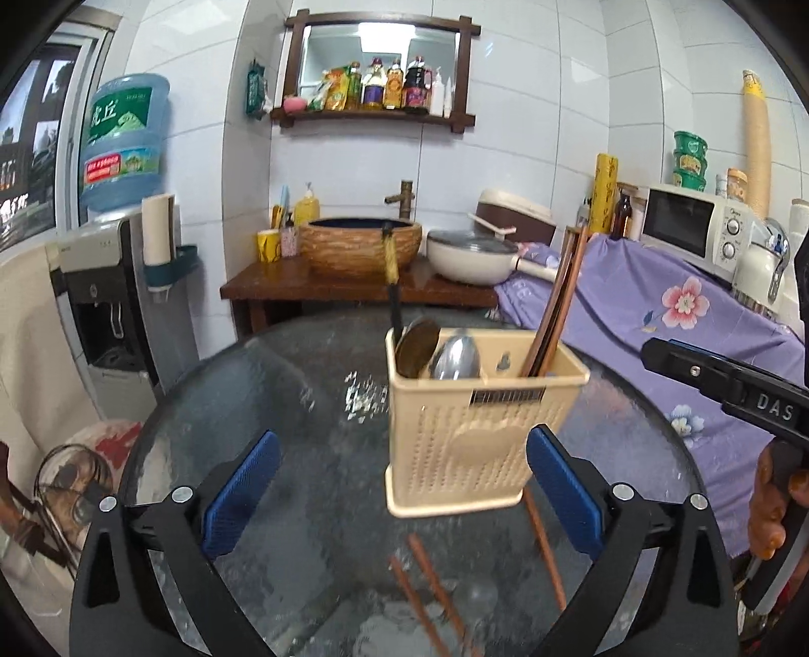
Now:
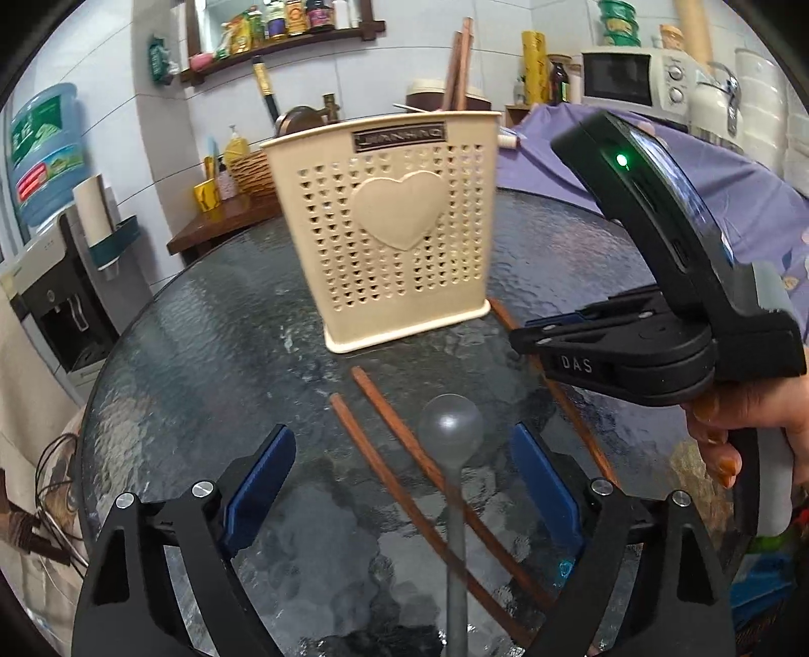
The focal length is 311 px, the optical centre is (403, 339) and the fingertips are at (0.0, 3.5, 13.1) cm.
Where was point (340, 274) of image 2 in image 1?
[422, 470]
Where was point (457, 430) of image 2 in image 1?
[481, 600]
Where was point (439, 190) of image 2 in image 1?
[519, 435]
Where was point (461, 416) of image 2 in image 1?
[486, 589]
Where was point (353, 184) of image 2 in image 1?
[458, 424]
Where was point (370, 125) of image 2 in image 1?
[487, 388]
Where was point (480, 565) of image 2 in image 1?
out of view
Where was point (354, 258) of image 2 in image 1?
[437, 464]
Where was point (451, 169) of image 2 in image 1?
[534, 421]
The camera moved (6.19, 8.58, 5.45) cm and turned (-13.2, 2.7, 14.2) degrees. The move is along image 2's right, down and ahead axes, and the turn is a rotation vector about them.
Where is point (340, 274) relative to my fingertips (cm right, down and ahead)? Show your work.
Match in image 1: (422, 470)
Lens distortion: too large to triangulate
Depth ≈ 19.0 cm
Right of the camera ≈ -4.0 cm
Down from the camera ≈ -4.1 cm
Offset = (right, down, depth) - fingertips = (-4.0, -4.1, 19.0) - (0.0, 3.5, 13.1) = (-4.0, -7.6, 5.9) cm
Between the fingers? no
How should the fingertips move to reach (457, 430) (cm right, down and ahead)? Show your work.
Match in image 1: (481, 600)
Lens distortion: too large to triangulate
Depth ≈ 15.9 cm
Right of the camera ≈ 2.9 cm
Down from the camera ≈ 4.8 cm
Offset = (right, down, depth) - fingertips = (2.9, 4.8, 15.9) - (0.0, 3.5, 13.1) = (2.9, 1.3, 2.8) cm
Between the fingers? no
